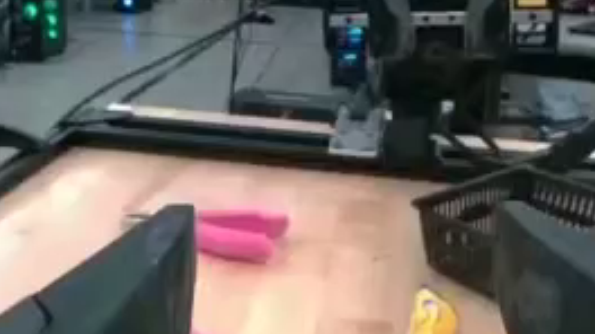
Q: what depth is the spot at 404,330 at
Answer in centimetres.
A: 48.4 centimetres
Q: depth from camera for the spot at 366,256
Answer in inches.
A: 22.9 inches
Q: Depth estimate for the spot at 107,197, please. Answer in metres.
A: 0.666 metres
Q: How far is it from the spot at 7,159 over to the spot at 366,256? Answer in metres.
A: 0.363 metres
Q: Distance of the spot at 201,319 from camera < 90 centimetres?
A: yes
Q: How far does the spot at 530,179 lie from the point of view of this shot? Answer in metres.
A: 0.644 metres
